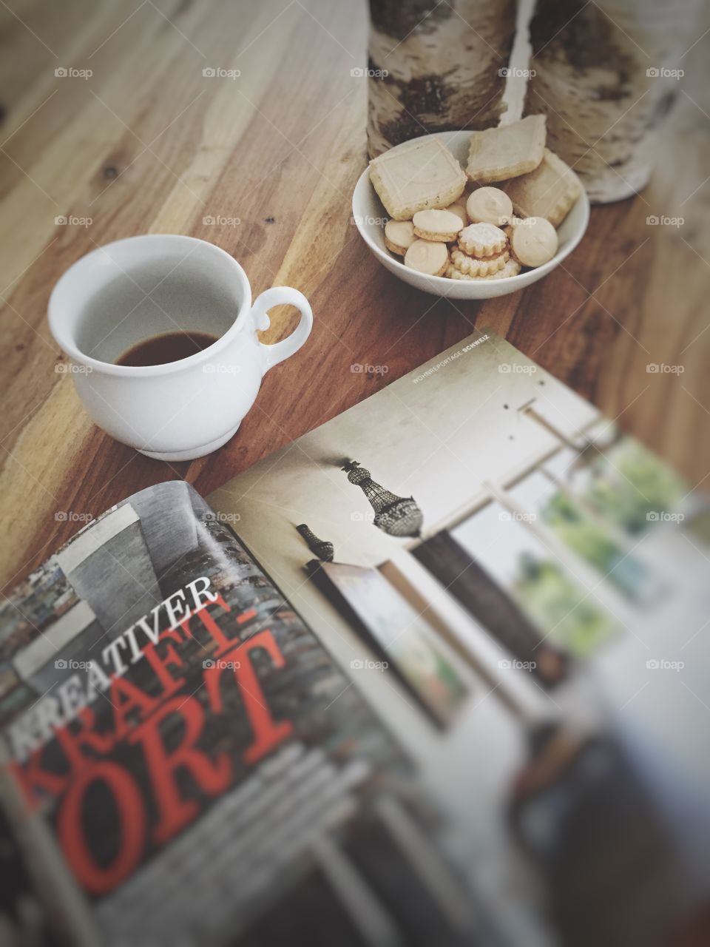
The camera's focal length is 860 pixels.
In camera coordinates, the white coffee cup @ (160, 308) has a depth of 438mm.
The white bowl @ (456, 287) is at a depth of 455mm.
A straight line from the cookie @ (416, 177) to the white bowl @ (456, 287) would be 69mm long.
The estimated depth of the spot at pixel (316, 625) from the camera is 393mm.
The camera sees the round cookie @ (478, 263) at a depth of 458mm.
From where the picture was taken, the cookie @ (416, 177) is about 471mm away.
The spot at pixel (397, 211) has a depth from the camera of 468mm.
